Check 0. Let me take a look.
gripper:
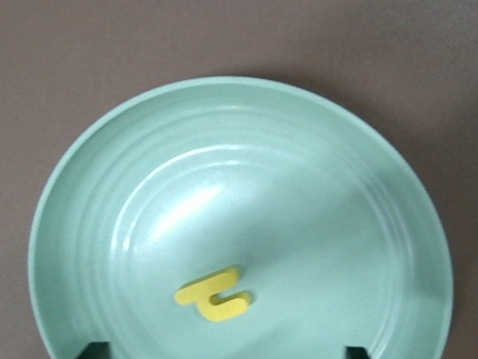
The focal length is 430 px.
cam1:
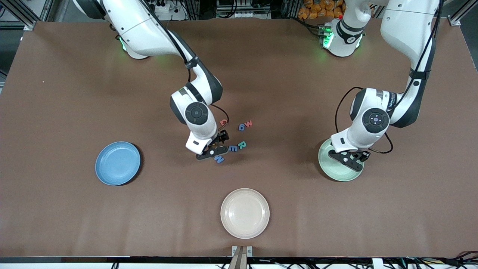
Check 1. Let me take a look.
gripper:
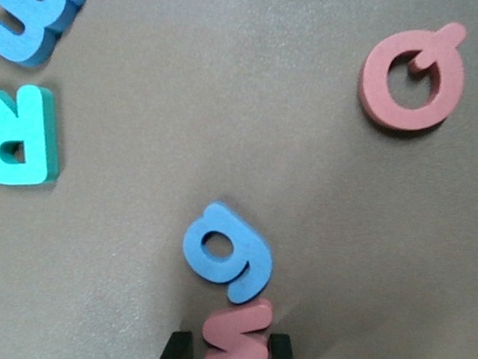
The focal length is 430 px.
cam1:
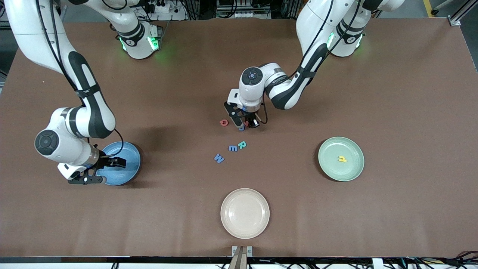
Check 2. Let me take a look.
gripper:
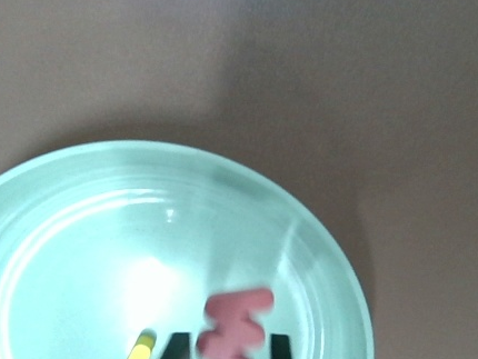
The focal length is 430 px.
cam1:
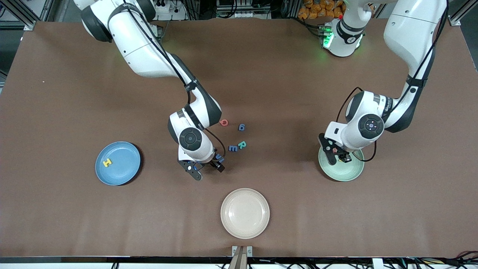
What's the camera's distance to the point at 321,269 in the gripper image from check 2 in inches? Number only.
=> 7.3
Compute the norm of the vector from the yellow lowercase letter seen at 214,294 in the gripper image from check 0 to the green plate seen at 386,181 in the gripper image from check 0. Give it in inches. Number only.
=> 4.0
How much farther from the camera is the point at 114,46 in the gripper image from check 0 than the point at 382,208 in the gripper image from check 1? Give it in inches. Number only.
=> 2.7
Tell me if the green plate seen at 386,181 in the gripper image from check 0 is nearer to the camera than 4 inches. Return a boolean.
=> False
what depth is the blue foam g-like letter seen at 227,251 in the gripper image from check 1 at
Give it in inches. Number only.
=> 6.1
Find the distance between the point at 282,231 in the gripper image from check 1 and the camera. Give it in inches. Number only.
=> 6.0
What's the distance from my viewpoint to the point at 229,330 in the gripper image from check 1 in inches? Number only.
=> 5.9
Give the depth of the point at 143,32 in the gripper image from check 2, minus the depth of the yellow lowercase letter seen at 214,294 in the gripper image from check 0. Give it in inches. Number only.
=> -1.3
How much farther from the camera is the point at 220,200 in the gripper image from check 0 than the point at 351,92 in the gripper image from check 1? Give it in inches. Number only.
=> 2.6
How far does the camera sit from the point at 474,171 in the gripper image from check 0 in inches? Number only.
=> 7.8
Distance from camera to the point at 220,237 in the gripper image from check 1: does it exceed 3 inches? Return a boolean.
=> True
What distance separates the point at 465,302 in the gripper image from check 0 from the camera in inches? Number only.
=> 8.1
